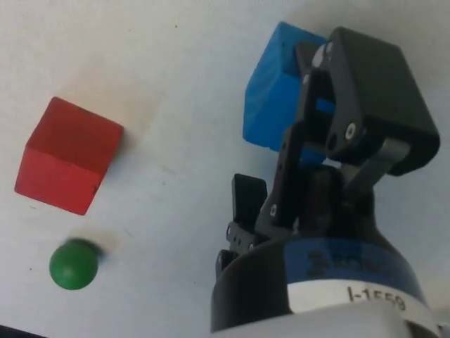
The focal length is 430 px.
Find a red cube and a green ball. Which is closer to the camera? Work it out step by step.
Red cube: pixel (67, 154), depth ≈ 26.4 cm
Green ball: pixel (74, 265), depth ≈ 38.5 cm
Depths: 26.4 < 38.5
Closer: red cube
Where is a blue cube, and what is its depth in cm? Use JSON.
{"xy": [275, 95], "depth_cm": 21.4}
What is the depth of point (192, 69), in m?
0.265
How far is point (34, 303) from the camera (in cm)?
51.5
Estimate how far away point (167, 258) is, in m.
0.424
